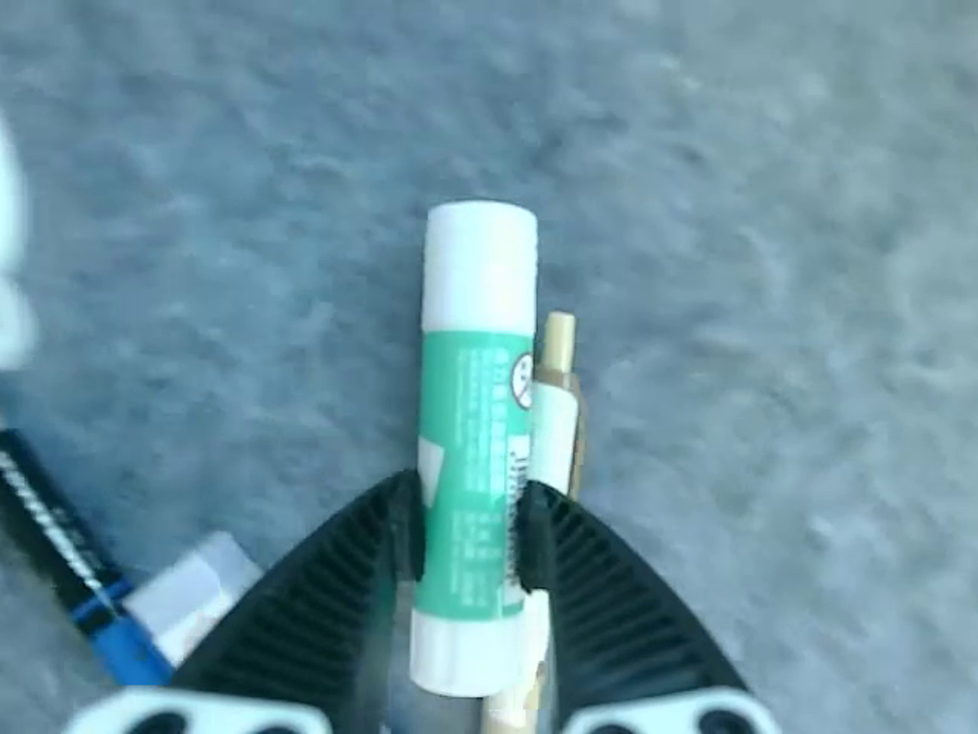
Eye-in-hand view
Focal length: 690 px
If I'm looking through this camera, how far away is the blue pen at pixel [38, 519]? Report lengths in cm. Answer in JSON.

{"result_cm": 13}

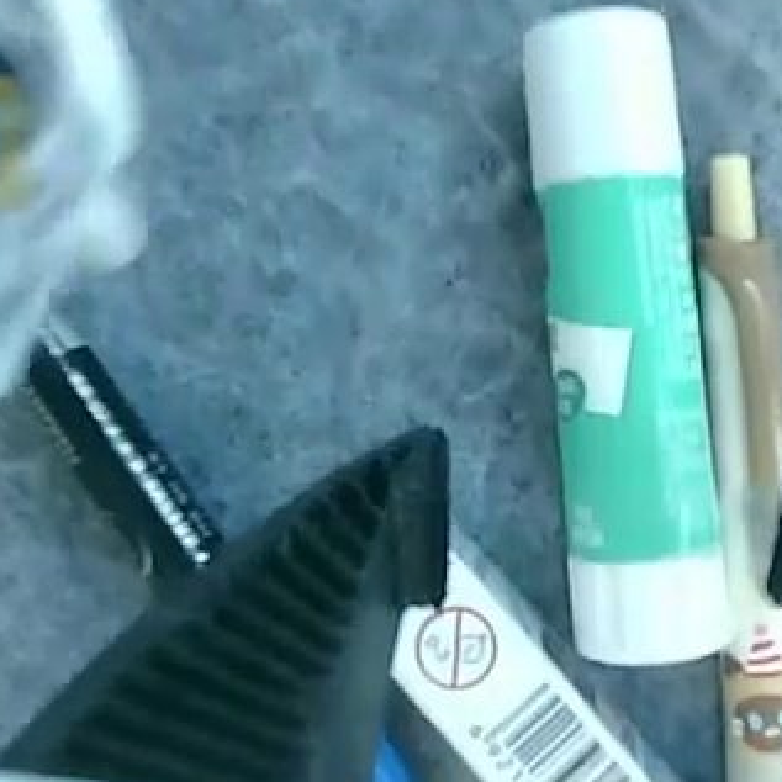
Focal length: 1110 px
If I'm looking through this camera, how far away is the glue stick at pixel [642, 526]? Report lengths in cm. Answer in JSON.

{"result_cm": 14}

